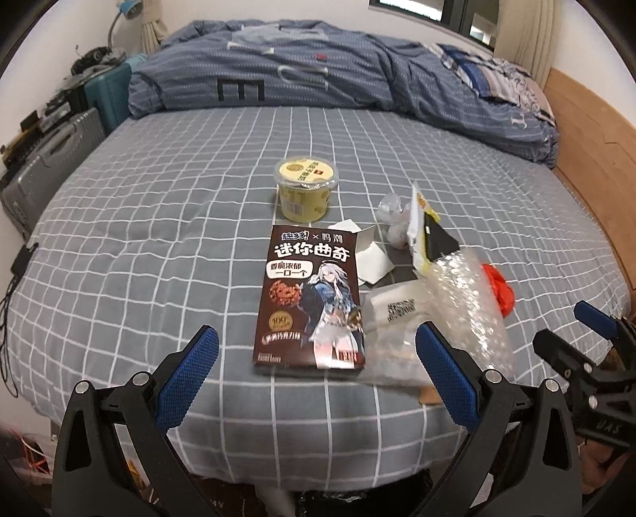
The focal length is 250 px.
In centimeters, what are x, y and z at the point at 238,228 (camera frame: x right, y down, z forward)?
(-10.4, -4.4, 31.7)

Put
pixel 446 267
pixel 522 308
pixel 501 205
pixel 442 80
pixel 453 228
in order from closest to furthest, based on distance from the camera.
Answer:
pixel 446 267 → pixel 522 308 → pixel 453 228 → pixel 501 205 → pixel 442 80

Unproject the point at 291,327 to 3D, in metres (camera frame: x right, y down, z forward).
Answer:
(-0.019, 0.054, 0.193)

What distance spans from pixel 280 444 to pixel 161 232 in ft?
1.025

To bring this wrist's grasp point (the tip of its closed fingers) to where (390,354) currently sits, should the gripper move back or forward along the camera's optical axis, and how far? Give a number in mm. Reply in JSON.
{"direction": "forward", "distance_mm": 70}

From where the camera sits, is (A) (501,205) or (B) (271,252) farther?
(A) (501,205)

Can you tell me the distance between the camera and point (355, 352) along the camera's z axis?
184 mm

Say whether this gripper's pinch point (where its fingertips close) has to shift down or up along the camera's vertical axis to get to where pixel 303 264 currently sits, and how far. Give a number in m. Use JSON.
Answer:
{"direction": "up", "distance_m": 0.032}

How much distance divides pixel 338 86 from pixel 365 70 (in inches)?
4.36

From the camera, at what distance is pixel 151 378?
63 mm

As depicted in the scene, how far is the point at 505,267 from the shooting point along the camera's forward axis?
326 mm

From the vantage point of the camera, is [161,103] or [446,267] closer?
[446,267]

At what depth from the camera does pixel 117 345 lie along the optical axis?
0.198 metres

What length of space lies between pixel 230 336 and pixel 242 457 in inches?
4.88

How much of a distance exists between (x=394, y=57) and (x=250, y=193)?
711 millimetres

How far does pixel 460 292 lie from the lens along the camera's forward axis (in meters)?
0.198

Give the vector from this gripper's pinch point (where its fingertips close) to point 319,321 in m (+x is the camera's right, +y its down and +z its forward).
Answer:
(0.003, 0.015, 0.067)

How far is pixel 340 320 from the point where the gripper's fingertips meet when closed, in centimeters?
7.3

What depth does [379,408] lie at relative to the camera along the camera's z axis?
0.644 feet

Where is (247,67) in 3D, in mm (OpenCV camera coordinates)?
(-207, -588, 546)

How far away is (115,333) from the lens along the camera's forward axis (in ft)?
0.673

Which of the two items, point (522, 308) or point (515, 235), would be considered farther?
point (515, 235)

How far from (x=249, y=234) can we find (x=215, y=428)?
236 mm

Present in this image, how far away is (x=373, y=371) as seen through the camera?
0.205m

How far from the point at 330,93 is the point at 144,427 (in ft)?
2.714

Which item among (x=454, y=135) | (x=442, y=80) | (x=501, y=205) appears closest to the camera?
(x=501, y=205)

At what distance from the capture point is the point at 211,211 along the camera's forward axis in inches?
13.11
